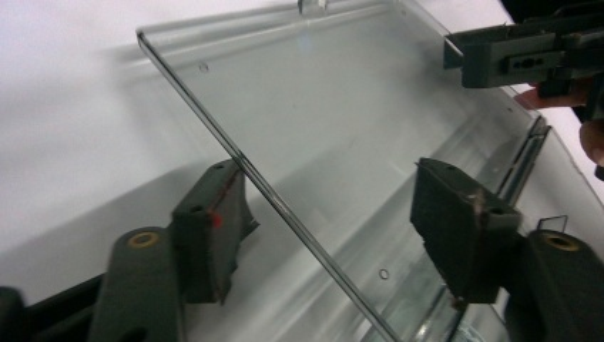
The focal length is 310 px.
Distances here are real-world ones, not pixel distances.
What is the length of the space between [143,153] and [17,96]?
0.037 metres

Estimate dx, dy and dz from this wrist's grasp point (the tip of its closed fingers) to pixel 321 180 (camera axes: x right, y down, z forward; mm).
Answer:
(-1, -3, 24)

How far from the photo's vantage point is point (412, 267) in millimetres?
146

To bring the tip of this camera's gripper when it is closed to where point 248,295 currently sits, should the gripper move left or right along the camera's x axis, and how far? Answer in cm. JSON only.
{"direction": "left", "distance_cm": 2.8}

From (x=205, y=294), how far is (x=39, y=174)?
0.207 feet

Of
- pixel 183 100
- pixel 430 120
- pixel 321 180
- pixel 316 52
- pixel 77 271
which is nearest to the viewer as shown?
pixel 77 271

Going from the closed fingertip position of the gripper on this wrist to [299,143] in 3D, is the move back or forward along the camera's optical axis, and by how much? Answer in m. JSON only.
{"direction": "forward", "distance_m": 0.025}

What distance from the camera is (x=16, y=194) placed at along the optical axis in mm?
83

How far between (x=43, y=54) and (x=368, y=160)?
5.28 inches

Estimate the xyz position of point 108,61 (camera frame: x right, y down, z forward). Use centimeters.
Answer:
(-6.7, -3.8, 10.7)

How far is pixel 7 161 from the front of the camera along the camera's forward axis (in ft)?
0.275

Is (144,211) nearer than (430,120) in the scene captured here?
Yes

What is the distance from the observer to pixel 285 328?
0.354 feet

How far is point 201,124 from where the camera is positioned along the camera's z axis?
0.380 ft

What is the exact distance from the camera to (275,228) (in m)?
0.119

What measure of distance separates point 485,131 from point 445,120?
1.89 inches

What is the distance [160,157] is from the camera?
10.5cm

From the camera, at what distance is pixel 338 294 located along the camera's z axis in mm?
123

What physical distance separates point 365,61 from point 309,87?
0.052 m

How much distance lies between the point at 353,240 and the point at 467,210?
2.76 inches

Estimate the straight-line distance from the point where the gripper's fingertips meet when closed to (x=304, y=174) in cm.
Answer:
2.3

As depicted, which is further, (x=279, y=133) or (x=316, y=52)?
(x=316, y=52)

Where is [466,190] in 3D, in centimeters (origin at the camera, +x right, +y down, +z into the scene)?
(4.1, 0.5, 7.7)

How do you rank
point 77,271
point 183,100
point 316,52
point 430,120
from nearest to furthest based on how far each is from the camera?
point 77,271 < point 183,100 < point 316,52 < point 430,120

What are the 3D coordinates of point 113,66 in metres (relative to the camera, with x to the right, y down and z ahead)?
(-0.066, -0.037, 0.107)

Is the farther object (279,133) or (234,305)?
(279,133)

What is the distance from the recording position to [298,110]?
0.145 m
